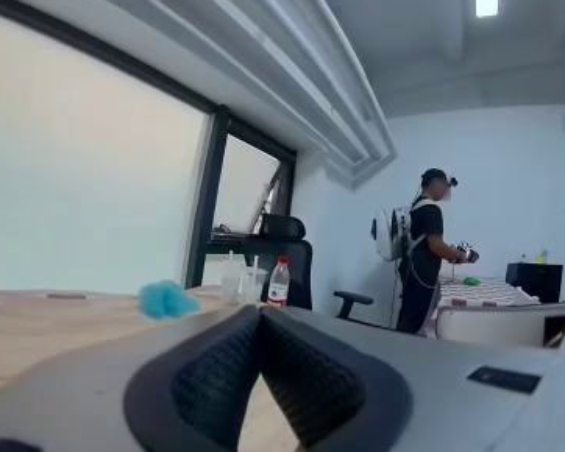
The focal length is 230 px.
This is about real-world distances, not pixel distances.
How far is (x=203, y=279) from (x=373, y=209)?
6.706 feet

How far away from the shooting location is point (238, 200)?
183.1 centimetres

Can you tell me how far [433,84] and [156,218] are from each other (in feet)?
10.680

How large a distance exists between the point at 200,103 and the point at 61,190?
2.916 ft

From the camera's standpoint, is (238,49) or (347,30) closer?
(238,49)

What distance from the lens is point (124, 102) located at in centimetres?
88.6

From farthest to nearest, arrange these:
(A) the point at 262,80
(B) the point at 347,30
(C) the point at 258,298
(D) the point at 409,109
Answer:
(D) the point at 409,109 > (B) the point at 347,30 > (A) the point at 262,80 > (C) the point at 258,298

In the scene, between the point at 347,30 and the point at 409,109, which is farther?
the point at 409,109

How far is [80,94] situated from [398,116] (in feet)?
10.120

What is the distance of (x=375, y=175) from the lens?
8.823 feet

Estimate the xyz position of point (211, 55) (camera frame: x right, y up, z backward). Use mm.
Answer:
(-326, 812, -901)

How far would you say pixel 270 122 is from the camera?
1525mm

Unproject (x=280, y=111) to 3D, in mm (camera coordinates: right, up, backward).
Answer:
(-3, 741, -1405)

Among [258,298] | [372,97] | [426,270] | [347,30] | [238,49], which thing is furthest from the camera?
[347,30]

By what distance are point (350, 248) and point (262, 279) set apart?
2.097 m

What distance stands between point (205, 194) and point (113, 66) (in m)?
0.846

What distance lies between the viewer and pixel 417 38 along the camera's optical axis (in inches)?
78.45

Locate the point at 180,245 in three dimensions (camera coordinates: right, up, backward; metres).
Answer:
(-0.594, -0.127, -1.305)

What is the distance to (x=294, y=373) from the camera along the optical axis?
0.089 metres

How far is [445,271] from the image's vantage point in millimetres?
1796

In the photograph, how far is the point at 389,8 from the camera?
5.446 feet

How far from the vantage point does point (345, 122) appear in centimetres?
186.1
